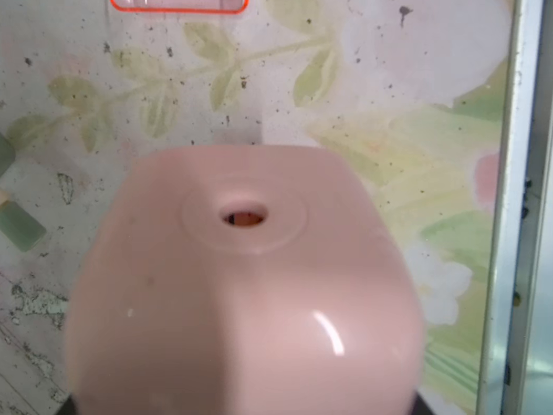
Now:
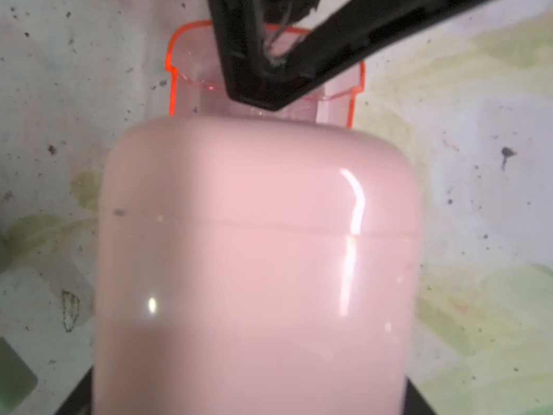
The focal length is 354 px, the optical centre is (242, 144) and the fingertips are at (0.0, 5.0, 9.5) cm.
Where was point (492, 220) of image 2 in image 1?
[395, 71]
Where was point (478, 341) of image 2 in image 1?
[389, 172]
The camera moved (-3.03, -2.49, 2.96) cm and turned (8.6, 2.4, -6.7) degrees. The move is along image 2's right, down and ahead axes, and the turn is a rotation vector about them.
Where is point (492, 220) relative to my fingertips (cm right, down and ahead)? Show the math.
Same point in image 1: (395, 71)
Lens distortion: small
With the camera's turn undone = (395, 71) rotated by (-8.6, -2.4, 6.7) degrees = (380, 143)
Parallax in x = 380 - 492 = -112 px
Pixels from centre = 380 - 242 = 138 px
Depth = (focal length * move right - pixels from centre * move ahead) / parallax = (354 * (-3.03) - 138 * 2.96) / (-112) = (-1072.62 - 408.48) / (-112) = -1481.1 / (-112) = 13.2 cm
Right of the camera: about 9.4 cm
Down from the camera: about 2.7 cm
Offset = (right, down, depth) - fingertips = (9.4, 2.7, 13.2) - (0.0, 5.0, 9.5) = (9.4, -2.3, 3.7) cm
Would closing now pinch that exact spot? no
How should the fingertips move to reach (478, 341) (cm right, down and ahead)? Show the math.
Same point in image 1: (389, 172)
Lens distortion: small
With the camera's turn undone = (389, 172) rotated by (-8.6, -2.4, 6.7) degrees = (368, 242)
Parallax in x = 368 - 478 = -110 px
Pixels from centre = 368 - 242 = 126 px
Depth = (focal length * move right - pixels from centre * move ahead) / parallax = (354 * (-3.03) - 126 * 2.96) / (-110) = (-1072.62 - 372.96) / (-110) = -1445.58 / (-110) = 13.1 cm
Right of the camera: about 8.7 cm
Down from the camera: about 6.8 cm
Offset = (right, down, depth) - fingertips = (8.7, 6.8, 13.1) - (0.0, 5.0, 9.5) = (8.7, 1.8, 3.6) cm
Would closing now pinch that exact spot? no
